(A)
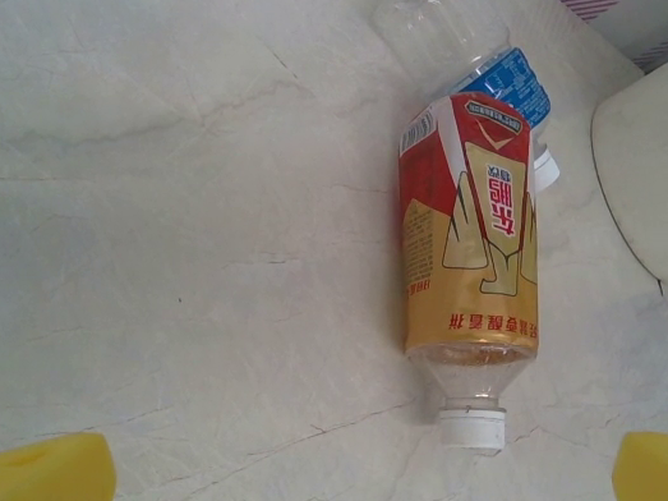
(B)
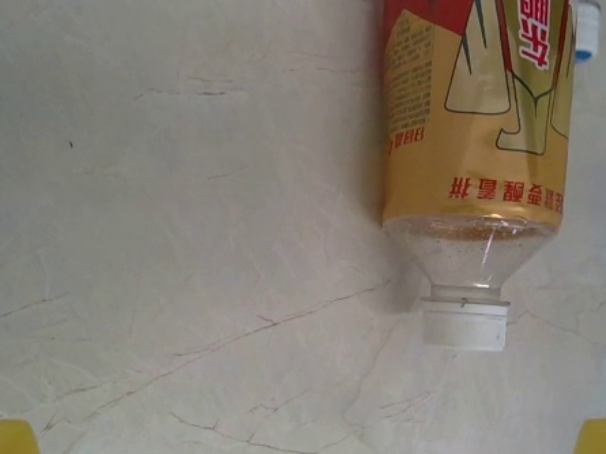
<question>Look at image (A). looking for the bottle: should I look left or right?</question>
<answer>Right.</answer>
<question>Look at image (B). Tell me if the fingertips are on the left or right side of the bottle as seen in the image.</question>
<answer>Left.</answer>
